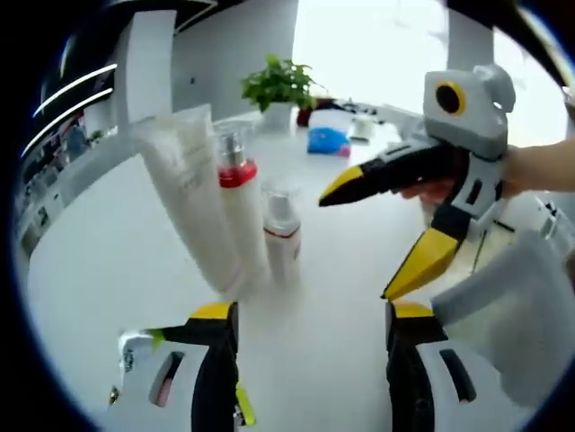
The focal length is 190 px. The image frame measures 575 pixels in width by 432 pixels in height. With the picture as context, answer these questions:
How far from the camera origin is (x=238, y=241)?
0.598ft

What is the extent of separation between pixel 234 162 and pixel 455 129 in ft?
0.60

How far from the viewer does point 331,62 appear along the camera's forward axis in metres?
1.56

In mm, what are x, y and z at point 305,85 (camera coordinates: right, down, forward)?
(-5, -622, 717)

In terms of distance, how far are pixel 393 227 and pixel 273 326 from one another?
24.9cm

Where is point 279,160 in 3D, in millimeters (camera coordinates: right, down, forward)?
(-71, -164, 495)

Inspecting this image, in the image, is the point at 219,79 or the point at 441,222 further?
the point at 219,79

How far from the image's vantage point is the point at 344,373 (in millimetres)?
138

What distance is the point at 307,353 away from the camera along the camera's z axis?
154 millimetres

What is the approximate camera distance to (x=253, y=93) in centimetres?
68.6

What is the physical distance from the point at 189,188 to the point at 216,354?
0.09m

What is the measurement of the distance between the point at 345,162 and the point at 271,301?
0.44 meters

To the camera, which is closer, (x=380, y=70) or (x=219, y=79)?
(x=380, y=70)

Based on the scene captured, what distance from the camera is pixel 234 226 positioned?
0.17 meters

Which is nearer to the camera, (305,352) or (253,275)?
(305,352)

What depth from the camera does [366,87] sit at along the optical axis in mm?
1654

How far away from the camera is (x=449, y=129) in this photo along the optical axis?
0.11 metres

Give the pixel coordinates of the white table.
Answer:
(99, 261)
